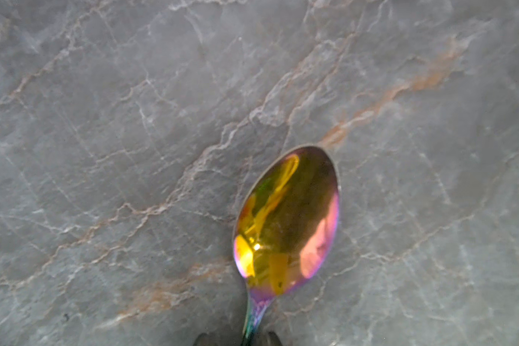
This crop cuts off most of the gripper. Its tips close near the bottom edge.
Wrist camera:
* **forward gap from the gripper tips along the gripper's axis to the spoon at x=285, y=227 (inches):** 0.4
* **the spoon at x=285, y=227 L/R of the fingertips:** right
